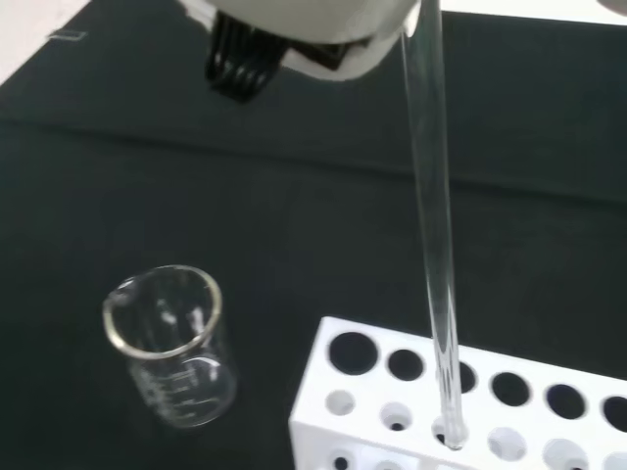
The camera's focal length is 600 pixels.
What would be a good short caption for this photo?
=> Lab glassware on a dark surface
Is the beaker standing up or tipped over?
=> Standing upright
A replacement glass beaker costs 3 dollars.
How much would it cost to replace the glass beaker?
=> Replacing the beaker would cost 3 dollars.
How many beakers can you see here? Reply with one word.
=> One
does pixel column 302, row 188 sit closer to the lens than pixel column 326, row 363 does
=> no
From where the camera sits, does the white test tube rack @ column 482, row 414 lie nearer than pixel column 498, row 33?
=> yes
